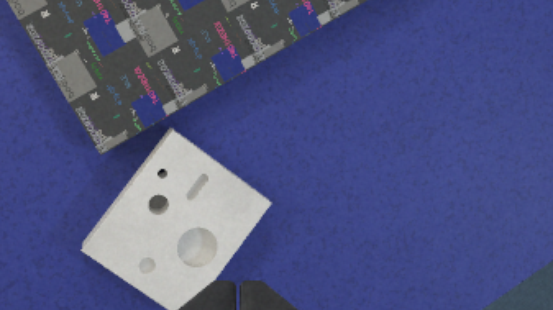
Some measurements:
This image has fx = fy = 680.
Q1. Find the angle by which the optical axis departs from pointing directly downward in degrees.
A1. 16

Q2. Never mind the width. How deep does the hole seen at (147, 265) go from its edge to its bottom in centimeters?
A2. 0.3

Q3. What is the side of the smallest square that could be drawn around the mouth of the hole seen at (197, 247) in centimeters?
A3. 2.6

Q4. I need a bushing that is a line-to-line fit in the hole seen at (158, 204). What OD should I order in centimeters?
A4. 1.3

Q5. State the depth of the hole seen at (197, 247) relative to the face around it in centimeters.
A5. 0.8

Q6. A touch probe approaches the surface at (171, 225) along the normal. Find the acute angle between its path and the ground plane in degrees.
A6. 90

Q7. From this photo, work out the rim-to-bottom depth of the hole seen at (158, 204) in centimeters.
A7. 1.5

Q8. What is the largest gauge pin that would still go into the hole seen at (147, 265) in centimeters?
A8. 1.0

